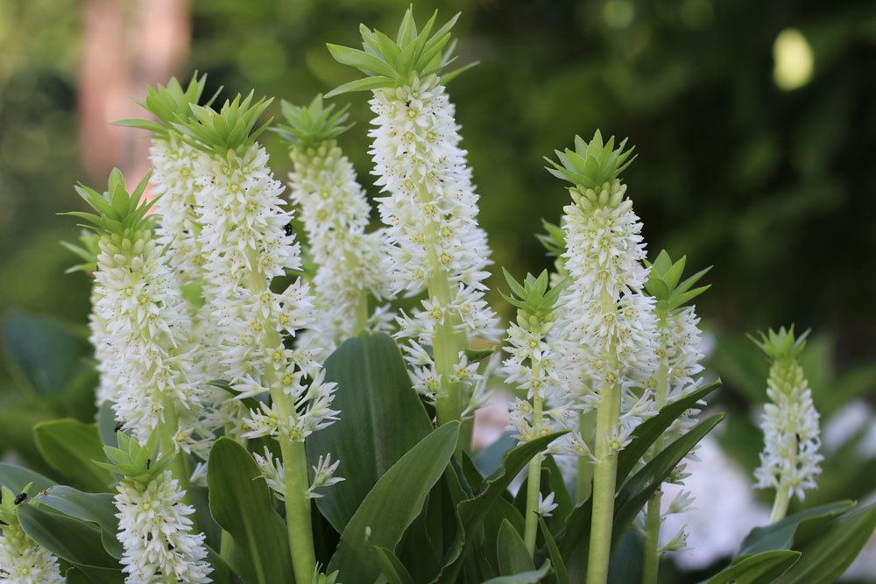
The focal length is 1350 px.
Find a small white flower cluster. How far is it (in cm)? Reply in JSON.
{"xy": [429, 222], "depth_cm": 74.7}
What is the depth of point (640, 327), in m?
0.699
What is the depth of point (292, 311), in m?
0.713
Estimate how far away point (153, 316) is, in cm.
71.3
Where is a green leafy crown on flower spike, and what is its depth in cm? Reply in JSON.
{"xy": [398, 55], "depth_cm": 72.8}
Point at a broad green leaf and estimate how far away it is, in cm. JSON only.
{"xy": [367, 420], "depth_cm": 78.6}
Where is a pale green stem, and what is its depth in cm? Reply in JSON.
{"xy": [446, 341], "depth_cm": 77.2}
